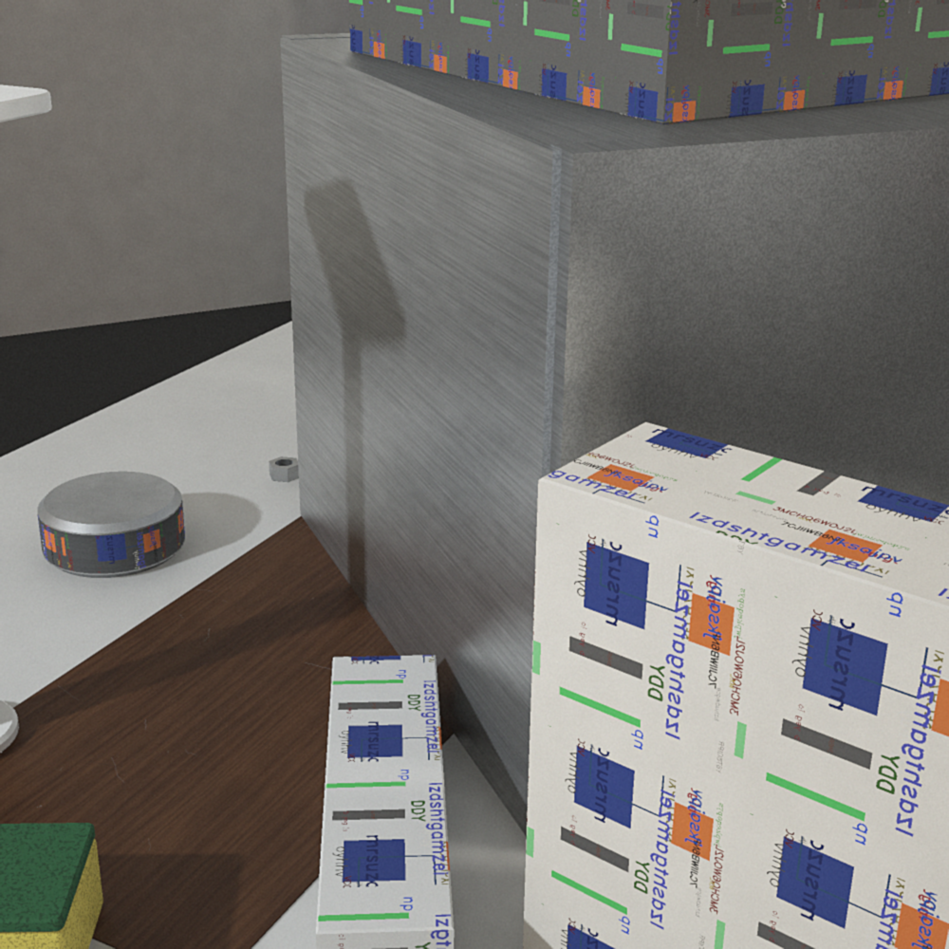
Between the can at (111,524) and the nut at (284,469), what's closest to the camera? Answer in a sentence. Depth-wise, of the can at (111,524) and the nut at (284,469), the nearer is the can.
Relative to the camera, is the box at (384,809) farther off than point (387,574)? no
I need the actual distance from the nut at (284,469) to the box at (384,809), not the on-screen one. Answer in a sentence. The distance from the nut at (284,469) to the box at (384,809) is 42.2 centimetres.
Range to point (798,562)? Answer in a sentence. The distance from the camera to point (798,562) is 40.3 centimetres.
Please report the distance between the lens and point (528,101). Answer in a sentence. Point (528,101) sits 58.6 centimetres from the camera.
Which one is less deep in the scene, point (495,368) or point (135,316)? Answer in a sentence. Looking at point (495,368) and point (135,316), what sits nearer the lens is point (495,368).
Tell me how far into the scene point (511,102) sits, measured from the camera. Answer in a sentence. In camera coordinates, point (511,102) has a depth of 58.3 centimetres.
